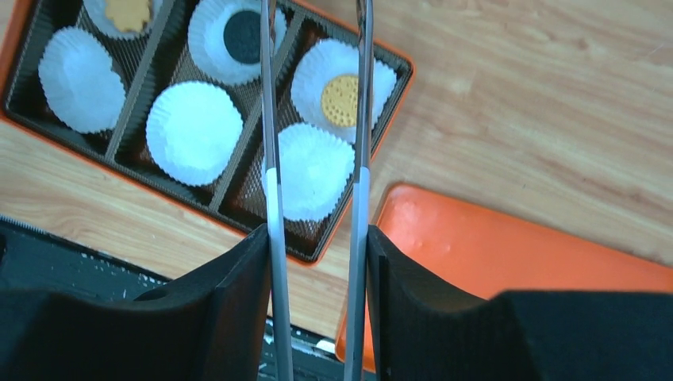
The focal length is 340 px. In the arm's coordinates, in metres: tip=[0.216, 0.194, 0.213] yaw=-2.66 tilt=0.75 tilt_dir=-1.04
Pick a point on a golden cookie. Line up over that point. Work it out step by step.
Golden cookie: at (340, 91)
Going straight down, the gripper lands at: (335, 186)
Offset right in the picture ≈ 0.004 m
Offset up in the picture ≈ 0.088 m
Picture right, in the arm's axes = (cos(yaw), sin(yaw)) = (cos(-2.66), sin(-2.66)) = (-0.886, -0.463)
Picture up, in the arm's axes = (-sin(yaw), cos(yaw)) = (0.463, -0.886)
Move = offset right × picture right + offset up × picture up = 0.004 × (-0.886, -0.463) + 0.088 × (0.463, -0.886) = (0.037, -0.080) m
New position = tip + move = (0.216, 0.194) + (0.037, -0.080) = (0.253, 0.114) m
Distance to move = √(0.037² + (-0.080)²) = 0.088 m
Lined up already (within 0.02 m)? 0.088 ≥ 0.02, so no
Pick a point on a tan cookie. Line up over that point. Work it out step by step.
Tan cookie: at (120, 15)
Going straight down, the gripper lands at: (335, 186)
Offset right in the picture ≈ -0.198 m
Offset up in the picture ≈ 0.157 m
Picture right, in the arm's axes = (cos(yaw), sin(yaw)) = (cos(-2.66), sin(-2.66)) = (-0.886, -0.463)
Picture up, in the arm's axes = (-sin(yaw), cos(yaw)) = (0.463, -0.886)
Move = offset right × picture right + offset up × picture up = -0.198 × (-0.886, -0.463) + 0.157 × (0.463, -0.886) = (0.248, -0.047) m
New position = tip + move = (0.216, 0.194) + (0.248, -0.047) = (0.464, 0.147) m
Distance to move = √(0.248² + (-0.047)²) = 0.252 m
Lined up already (within 0.02 m)? 0.252 ≥ 0.02, so no
